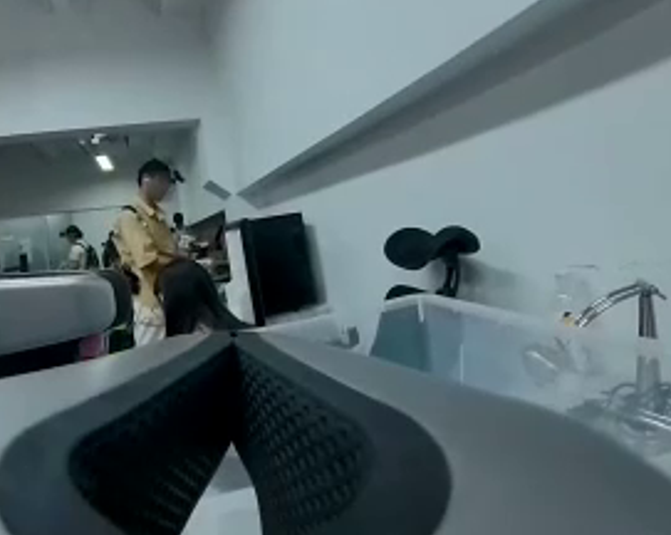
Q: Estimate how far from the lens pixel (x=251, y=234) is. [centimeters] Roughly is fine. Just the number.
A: 146
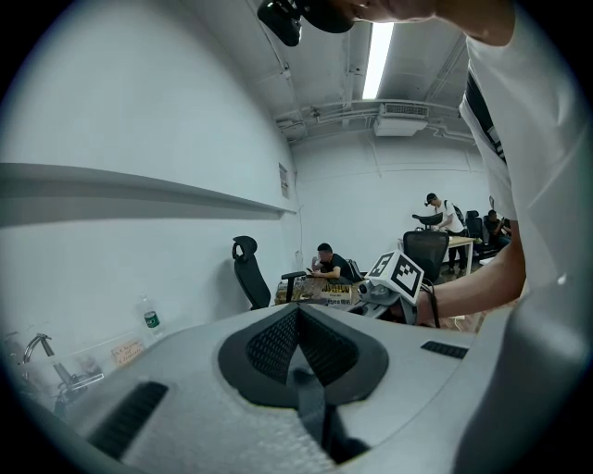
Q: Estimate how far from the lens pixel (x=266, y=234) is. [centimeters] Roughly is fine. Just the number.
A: 169
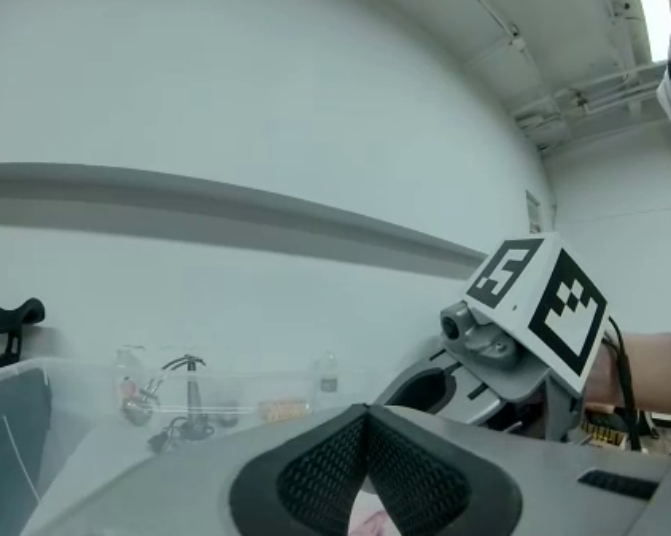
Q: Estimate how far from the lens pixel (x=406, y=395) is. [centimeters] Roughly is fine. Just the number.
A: 17
